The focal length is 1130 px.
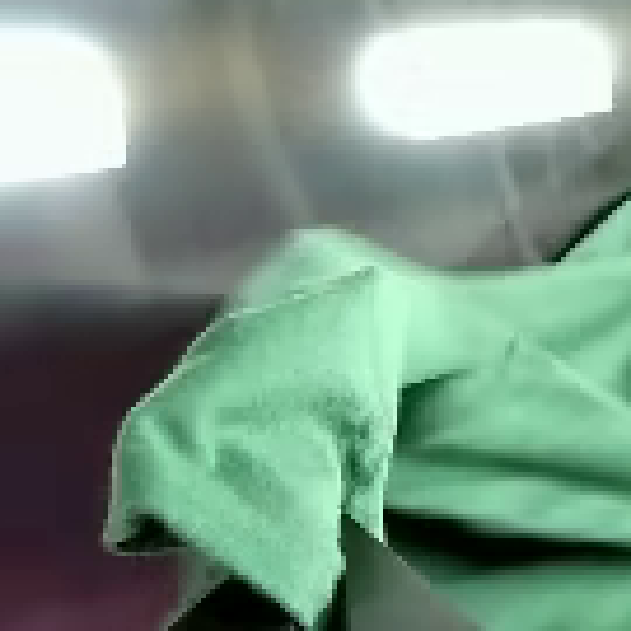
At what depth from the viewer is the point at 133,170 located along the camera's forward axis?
374 mm

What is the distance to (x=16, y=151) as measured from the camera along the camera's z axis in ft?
1.14

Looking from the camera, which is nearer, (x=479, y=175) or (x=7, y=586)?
(x=7, y=586)

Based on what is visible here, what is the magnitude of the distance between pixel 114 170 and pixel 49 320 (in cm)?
5.5

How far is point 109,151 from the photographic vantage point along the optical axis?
0.37 meters

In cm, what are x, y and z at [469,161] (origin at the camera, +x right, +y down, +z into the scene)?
(6.5, -6.5, 47.8)

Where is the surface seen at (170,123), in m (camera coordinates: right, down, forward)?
(-0.049, -0.065, 0.385)

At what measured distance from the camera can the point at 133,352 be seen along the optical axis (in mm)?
370

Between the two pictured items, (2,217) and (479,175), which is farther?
(479,175)

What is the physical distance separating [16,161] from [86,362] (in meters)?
0.07

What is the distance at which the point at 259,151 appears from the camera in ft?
1.34

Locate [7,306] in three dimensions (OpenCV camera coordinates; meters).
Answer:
(-0.094, -0.003, 0.343)

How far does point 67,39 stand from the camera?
36.2 centimetres

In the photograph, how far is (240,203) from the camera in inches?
15.81

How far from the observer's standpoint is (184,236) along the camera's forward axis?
386mm

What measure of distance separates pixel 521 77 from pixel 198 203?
185mm

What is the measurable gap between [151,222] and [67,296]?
4.1cm

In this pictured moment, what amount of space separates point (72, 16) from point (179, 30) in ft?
0.13

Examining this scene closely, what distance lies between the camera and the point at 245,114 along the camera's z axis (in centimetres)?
40.5

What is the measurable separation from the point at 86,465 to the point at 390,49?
0.21 metres
